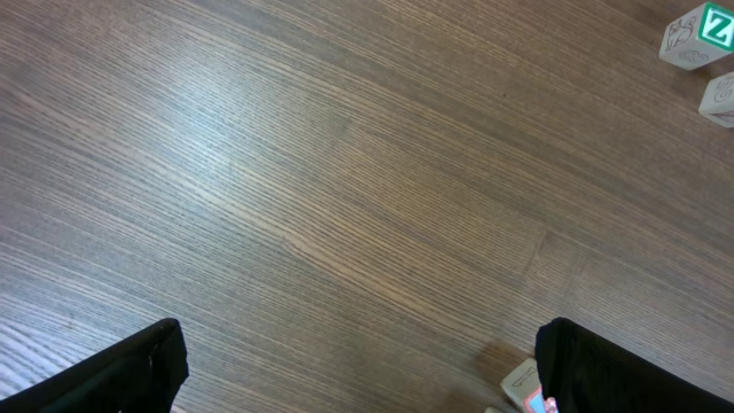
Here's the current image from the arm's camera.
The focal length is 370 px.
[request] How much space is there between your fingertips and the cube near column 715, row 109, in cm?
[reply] 34.3 centimetres
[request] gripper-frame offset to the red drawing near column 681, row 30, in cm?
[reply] 23.6 centimetres to the right / 7.0 centimetres up / 23.7 centimetres forward
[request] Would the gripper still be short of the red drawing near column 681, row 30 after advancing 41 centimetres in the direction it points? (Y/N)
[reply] N
